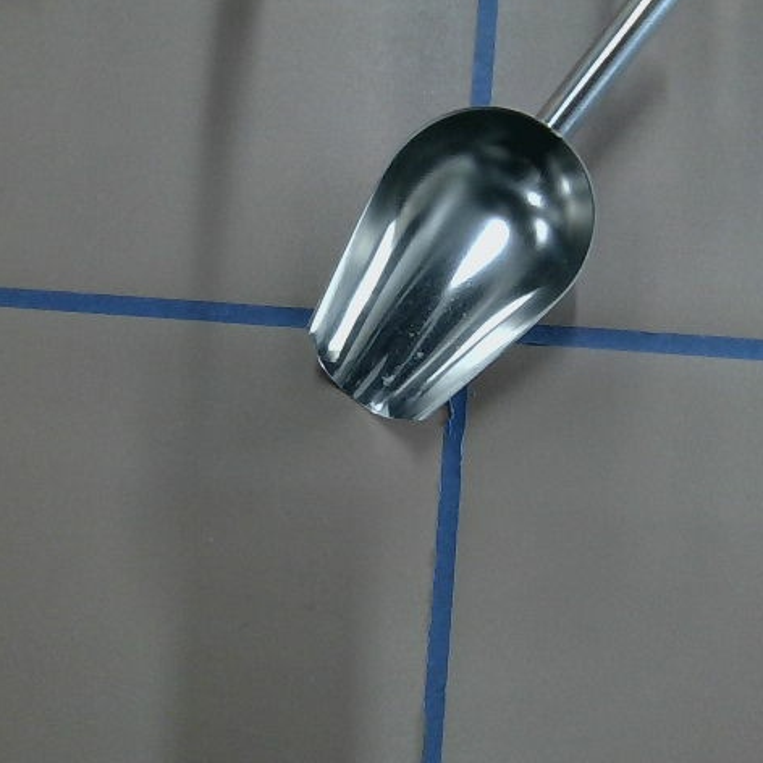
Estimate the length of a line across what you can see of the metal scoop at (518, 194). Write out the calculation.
Real span ≈ 8.9 cm
Edge pixels: (411, 141), (592, 231)
Apparent span = √((592 - 411)² + (231 - 141)²) = 202 px
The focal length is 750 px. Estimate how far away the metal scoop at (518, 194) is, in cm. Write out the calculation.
Depth = focal length × real span / apparent span = 750 × 8.9 / 202 = 33.0 cm
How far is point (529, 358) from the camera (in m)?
0.360
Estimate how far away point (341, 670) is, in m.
0.352
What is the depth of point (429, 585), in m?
0.353
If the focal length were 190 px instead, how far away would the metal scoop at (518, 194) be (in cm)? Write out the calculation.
Depth = focal length × real span / apparent span = 190 × 8.9 / 202 = 8.4 cm
